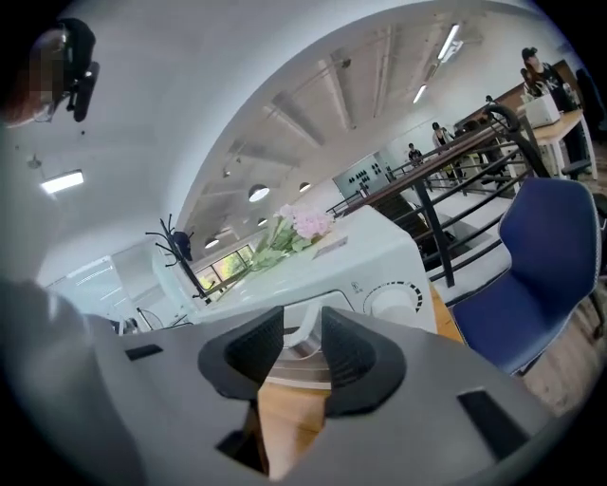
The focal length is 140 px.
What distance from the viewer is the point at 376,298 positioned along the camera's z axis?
0.370 feet

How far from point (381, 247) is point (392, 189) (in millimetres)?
874

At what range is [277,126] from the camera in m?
3.105

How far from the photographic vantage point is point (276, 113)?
8.785 ft

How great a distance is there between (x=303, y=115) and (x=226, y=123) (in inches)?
127.40

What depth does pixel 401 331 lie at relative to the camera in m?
0.059

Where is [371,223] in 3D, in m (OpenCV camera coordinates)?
(0.085, -0.020, 0.171)

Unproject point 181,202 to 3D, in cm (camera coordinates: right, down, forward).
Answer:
(-164.0, -49.5, 154.6)

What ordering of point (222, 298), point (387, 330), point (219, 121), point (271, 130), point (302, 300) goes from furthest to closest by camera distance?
point (271, 130) > point (219, 121) > point (222, 298) > point (302, 300) > point (387, 330)

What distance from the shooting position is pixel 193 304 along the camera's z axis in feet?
6.805

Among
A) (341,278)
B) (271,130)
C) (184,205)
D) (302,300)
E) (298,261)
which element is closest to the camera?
(341,278)

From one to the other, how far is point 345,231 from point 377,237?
0.075 meters

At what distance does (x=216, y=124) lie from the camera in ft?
3.190

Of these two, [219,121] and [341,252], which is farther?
[219,121]

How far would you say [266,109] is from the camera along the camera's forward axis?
2444 millimetres

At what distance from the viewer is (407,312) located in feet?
0.329

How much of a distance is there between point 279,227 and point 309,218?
9.0 centimetres

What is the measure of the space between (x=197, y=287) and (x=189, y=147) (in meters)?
1.520

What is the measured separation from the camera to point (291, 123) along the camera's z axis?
3.212 m

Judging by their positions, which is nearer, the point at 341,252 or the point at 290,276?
the point at 341,252

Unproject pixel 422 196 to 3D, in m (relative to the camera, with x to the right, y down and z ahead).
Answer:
(0.730, -0.264, 0.722)

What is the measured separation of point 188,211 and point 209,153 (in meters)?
1.065

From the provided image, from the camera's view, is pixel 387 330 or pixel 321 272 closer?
pixel 387 330
